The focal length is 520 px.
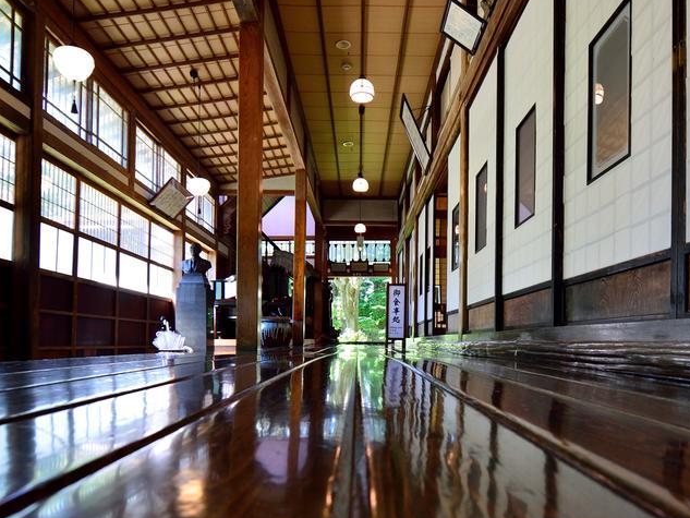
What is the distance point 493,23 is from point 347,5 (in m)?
1.97

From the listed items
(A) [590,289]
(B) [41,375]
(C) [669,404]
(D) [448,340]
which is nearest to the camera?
(C) [669,404]

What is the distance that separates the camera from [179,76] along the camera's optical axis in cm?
673

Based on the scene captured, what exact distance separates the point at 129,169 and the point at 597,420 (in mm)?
7158

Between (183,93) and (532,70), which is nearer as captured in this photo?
(532,70)

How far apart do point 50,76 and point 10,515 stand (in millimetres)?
6140

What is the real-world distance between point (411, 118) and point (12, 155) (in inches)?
158

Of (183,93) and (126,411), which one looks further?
(183,93)

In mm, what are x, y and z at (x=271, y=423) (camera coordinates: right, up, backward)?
(-86, -196, -600)

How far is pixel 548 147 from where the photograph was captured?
2949 mm

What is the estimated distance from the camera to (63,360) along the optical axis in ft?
7.17

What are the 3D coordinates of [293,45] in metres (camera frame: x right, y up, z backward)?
(-0.56, 2.30, -6.03)

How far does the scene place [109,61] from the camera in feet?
20.8

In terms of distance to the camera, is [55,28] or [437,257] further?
[437,257]

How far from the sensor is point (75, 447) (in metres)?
0.43

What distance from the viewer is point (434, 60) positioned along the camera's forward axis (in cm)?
629

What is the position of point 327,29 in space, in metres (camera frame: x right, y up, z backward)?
(-0.18, 2.32, -5.70)

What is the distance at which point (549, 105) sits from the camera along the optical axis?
116 inches

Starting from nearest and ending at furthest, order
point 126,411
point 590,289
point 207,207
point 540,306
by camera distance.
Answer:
point 126,411
point 590,289
point 540,306
point 207,207

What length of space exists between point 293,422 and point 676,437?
1.36ft

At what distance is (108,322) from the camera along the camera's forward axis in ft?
21.3

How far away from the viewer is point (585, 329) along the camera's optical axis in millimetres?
1992

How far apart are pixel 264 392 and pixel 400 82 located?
6407mm
